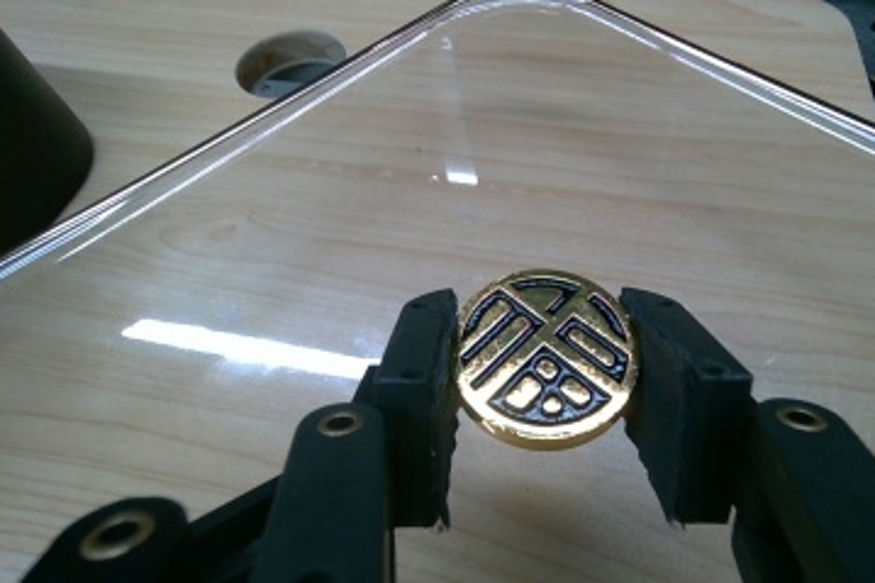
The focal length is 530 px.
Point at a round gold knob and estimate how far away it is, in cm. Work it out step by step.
Location: (547, 359)
Endpoints: (459, 359), (637, 359)
Apparent span = 637 - 459 = 178 px
Real span: about 3.0 cm
Depth = focal length * real span / apparent span = 530 * 3.0 / 178 = 8.9 cm
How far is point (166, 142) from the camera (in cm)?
21.6
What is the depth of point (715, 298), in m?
0.17
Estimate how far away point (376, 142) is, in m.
0.21
